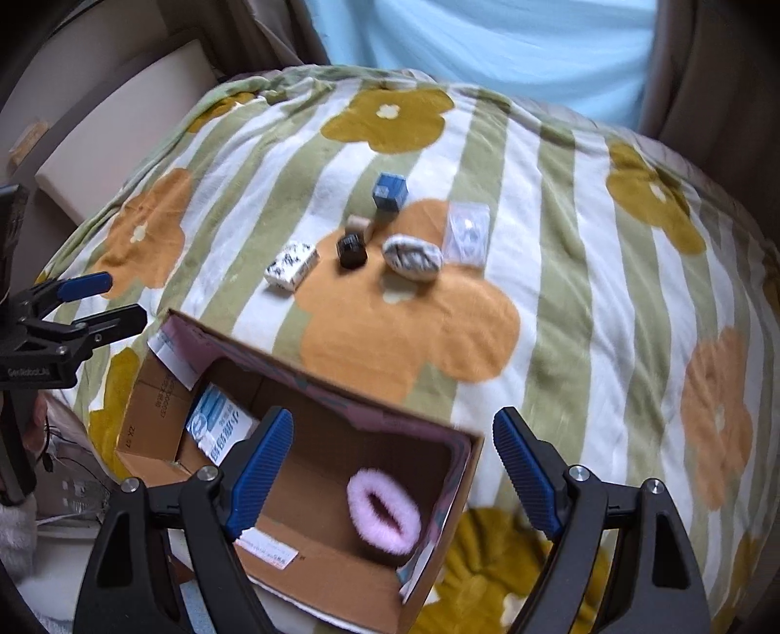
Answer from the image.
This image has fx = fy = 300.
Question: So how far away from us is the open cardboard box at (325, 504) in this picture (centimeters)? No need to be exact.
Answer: 26

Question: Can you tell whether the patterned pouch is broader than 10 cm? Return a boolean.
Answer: False

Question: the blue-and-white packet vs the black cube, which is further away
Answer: black cube

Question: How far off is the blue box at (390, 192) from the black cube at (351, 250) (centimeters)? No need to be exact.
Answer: 9

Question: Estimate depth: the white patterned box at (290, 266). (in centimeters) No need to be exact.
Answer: 35

